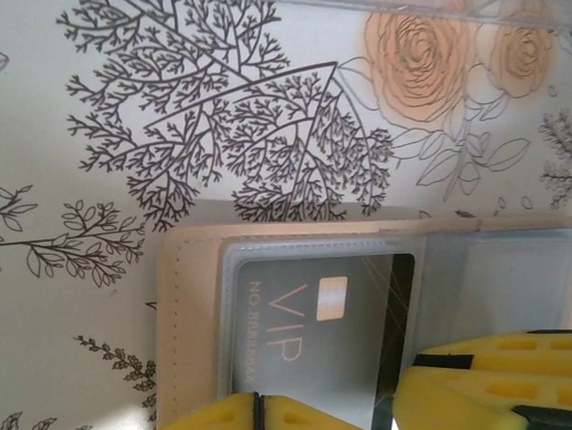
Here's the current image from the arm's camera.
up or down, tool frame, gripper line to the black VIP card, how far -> up 1 cm
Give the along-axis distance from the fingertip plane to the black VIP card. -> ~2 cm
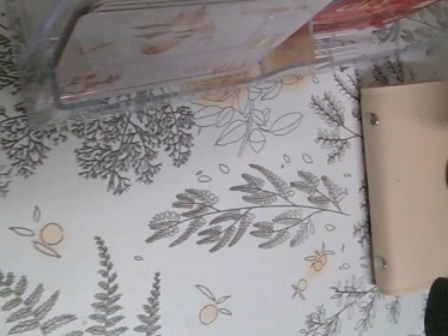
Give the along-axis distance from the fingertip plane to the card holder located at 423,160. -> ~14 cm
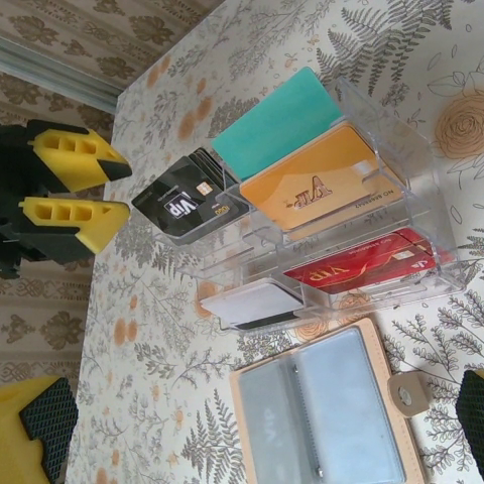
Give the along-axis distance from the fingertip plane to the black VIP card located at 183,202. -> ~21 cm
